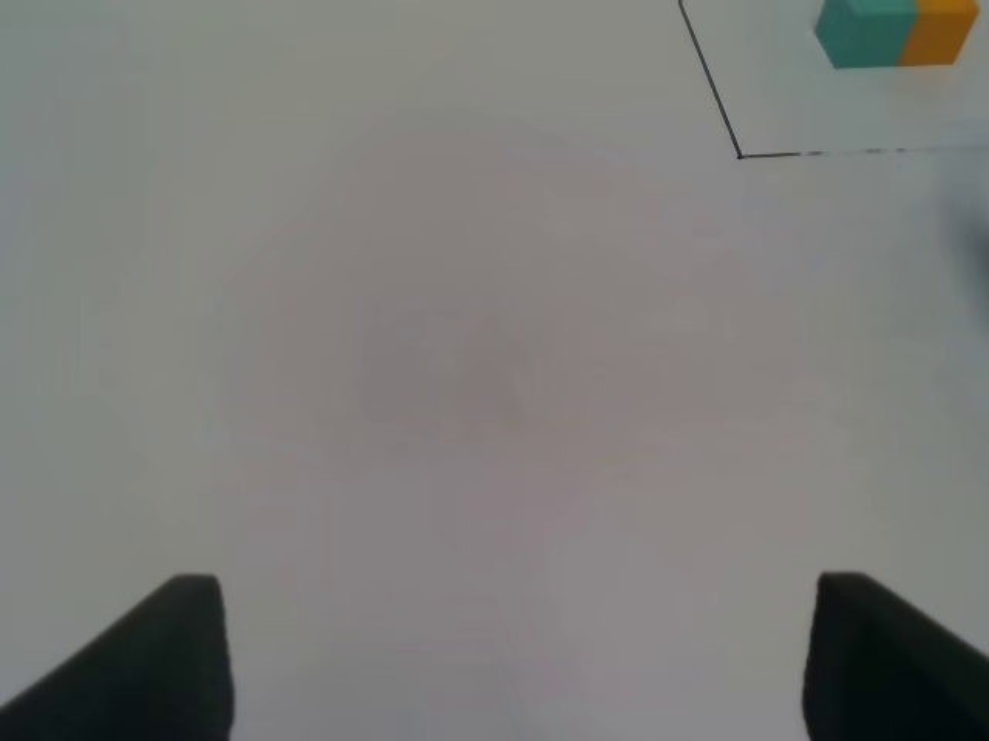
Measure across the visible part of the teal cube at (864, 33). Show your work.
True size ≈ 5.3 cm
Edge pixels: (816, 33), (909, 33)
Size in pixels = 909 − 816 = 93 px
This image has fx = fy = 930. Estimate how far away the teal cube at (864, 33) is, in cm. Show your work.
Distance from the camera = focal length × true size ÷ size in pixels = 930 × 5.3 ÷ 93 = 53.0 cm
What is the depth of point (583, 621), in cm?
34.8
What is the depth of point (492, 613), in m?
0.35
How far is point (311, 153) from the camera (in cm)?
49.4
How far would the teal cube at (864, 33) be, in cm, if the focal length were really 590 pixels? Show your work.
Distance from the camera = focal length × true size ÷ size in pixels = 590 × 5.3 ÷ 93 = 33.6 cm
